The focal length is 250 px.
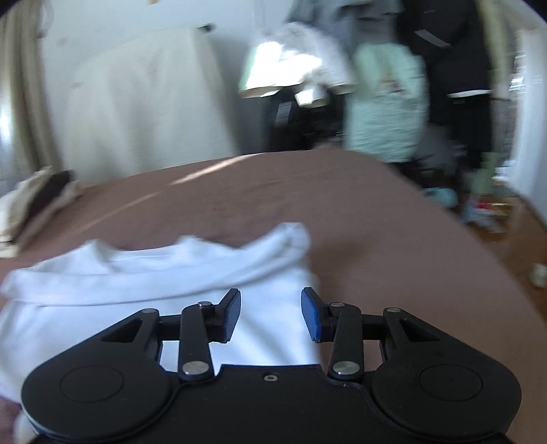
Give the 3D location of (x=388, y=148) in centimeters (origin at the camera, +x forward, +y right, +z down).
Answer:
(91.6, 48.7, -35.9)

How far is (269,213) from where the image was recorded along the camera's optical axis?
0.457 meters

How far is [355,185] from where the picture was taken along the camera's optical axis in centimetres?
54.2

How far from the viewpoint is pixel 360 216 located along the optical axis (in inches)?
17.12

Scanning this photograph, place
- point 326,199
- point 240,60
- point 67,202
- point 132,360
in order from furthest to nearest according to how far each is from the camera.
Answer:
point 240,60
point 67,202
point 326,199
point 132,360

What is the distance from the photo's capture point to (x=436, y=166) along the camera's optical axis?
4.359ft

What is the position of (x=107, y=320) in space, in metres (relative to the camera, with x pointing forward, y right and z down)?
(0.258, -0.201, 0.104)

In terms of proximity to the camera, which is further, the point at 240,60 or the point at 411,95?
the point at 240,60

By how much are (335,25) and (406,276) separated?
100.0 cm

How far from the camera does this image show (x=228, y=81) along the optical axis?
38.22 inches

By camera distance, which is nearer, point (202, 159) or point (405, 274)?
point (405, 274)

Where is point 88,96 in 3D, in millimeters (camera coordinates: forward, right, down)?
(754, -767, -592)

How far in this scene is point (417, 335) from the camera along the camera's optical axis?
0.237 feet

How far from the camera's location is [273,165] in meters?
0.670

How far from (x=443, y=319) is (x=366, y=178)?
0.414 m

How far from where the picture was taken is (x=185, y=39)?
2.440ft

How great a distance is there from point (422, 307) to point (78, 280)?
1.585 ft

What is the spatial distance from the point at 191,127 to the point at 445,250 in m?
0.903

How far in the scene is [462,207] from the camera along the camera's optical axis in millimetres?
1276

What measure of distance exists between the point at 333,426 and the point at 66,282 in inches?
17.04

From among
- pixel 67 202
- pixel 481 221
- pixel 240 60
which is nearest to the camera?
pixel 67 202

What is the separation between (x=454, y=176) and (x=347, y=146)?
37.53 inches

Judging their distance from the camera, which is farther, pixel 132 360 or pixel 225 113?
pixel 225 113
